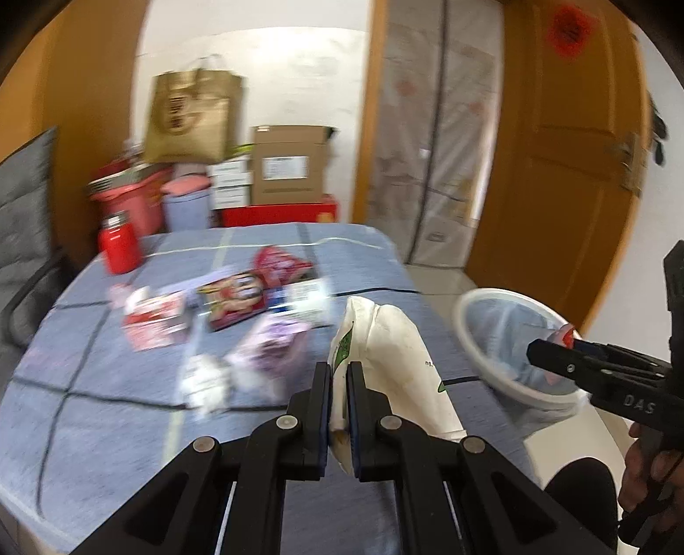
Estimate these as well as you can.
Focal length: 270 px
The range from the camera to the crumpled tissue at <203, 378> is 0.18 metres.
The camera depth at the point at <307, 275> is 0.33 metres.
The distance between the lens and the red jar at <120, 249> is 0.35 metres.
Of the point at <369, 252> and the point at <320, 298>, the more distant from the viewpoint is the point at <369, 252>.
The estimated depth of the white paper bag at <388, 352> from the camera is 0.13 metres.
In this image, the depth of the point at <214, 232> is roughly 0.52 metres.
Looking through the camera, the point at <399, 293> is about 0.37 metres away.
The point at <248, 118> has a depth from the camera of 0.84 metres.
